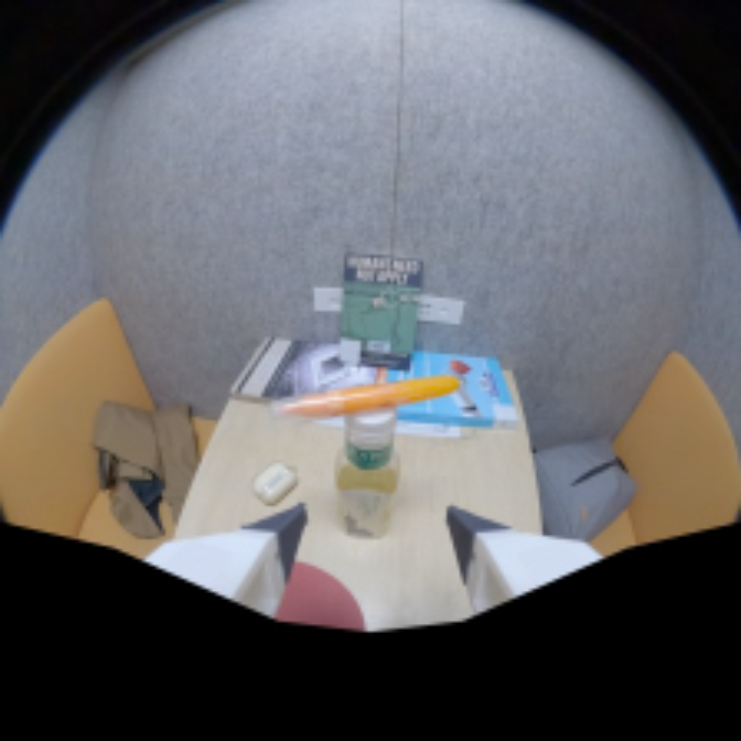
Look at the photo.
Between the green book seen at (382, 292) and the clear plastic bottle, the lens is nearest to the clear plastic bottle.
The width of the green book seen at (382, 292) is 13 cm.
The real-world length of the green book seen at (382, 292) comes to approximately 20 cm.
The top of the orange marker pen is 22 cm above the table.
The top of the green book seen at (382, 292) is 22 cm above the table.
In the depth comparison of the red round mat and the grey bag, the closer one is the red round mat.
